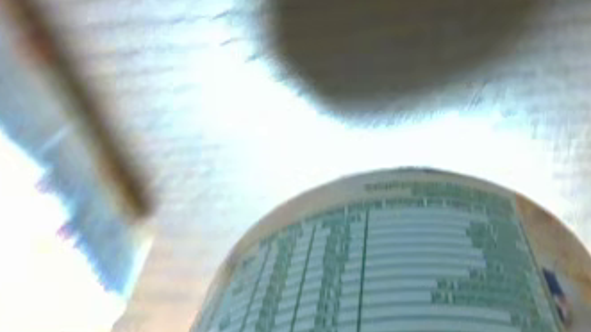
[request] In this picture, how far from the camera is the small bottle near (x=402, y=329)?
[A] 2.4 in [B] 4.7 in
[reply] A
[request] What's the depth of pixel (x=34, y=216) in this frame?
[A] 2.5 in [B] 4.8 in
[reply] B
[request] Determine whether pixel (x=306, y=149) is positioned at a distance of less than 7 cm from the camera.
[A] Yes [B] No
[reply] B
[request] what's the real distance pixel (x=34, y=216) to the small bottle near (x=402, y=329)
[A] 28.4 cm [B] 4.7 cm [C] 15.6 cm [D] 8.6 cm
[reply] D
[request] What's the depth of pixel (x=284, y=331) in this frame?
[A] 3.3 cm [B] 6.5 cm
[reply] B
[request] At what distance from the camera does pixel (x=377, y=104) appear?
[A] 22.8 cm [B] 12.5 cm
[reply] B
